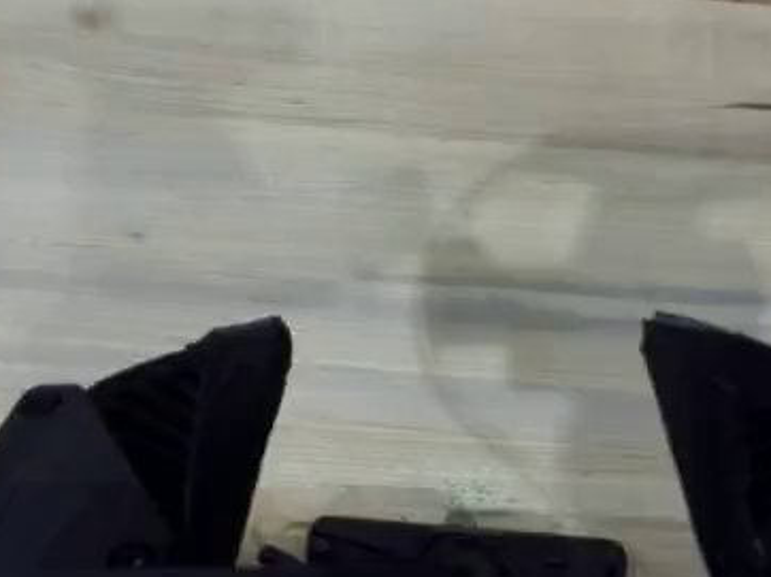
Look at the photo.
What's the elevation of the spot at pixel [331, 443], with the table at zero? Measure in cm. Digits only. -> 0.0
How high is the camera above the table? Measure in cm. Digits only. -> 47.4
